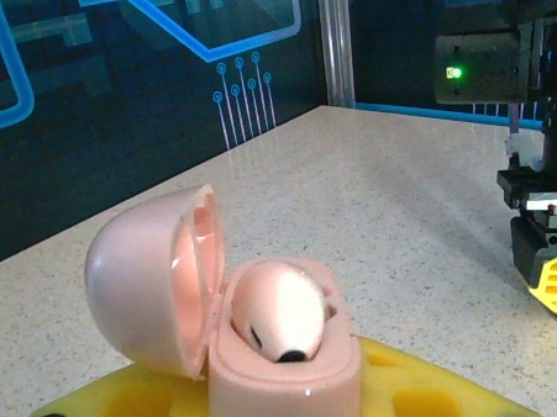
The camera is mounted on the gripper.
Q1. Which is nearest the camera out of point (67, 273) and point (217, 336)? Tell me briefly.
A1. Point (217, 336), by the look of it.

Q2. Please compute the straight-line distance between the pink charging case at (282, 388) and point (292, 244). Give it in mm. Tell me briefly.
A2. Estimated: 438 mm.

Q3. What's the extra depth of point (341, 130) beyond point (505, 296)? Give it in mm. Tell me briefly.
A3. Close to 388 mm.

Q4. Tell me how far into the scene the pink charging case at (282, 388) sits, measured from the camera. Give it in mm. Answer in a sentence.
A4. I'd estimate 55 mm.

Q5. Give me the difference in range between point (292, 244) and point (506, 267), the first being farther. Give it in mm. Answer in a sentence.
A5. It's 80 mm farther away.

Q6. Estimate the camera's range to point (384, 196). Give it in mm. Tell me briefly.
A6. About 553 mm.

